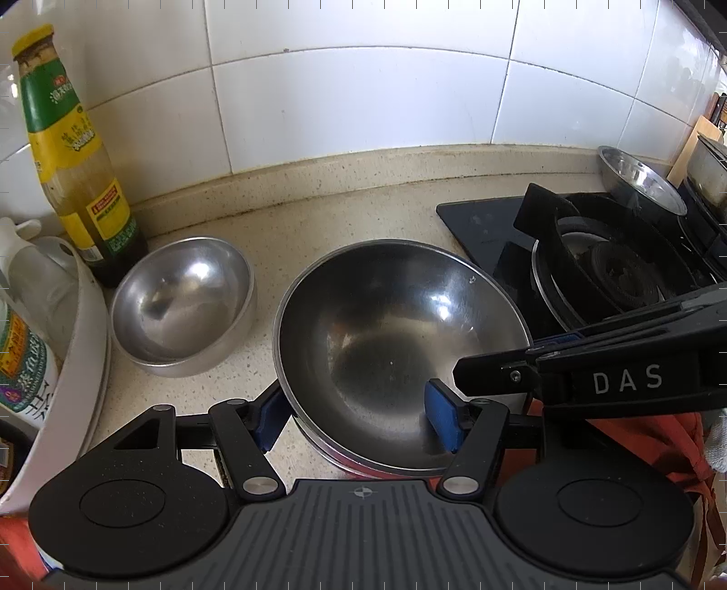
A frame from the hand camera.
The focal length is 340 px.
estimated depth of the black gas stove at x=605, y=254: 287 millimetres.
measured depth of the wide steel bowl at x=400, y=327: 178 millimetres.
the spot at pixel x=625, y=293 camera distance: 258 millimetres.
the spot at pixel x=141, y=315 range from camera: 220 millimetres.
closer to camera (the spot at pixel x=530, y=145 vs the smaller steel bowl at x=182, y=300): The smaller steel bowl at x=182, y=300.
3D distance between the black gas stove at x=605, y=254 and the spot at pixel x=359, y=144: 296 millimetres.
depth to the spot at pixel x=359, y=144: 354 millimetres.
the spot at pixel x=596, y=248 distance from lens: 289 millimetres.
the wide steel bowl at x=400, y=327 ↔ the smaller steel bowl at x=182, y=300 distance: 175 millimetres.
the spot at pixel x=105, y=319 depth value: 240 millimetres.
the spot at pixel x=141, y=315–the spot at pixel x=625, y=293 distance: 427 millimetres.
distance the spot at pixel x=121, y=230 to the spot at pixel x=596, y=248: 470 millimetres.
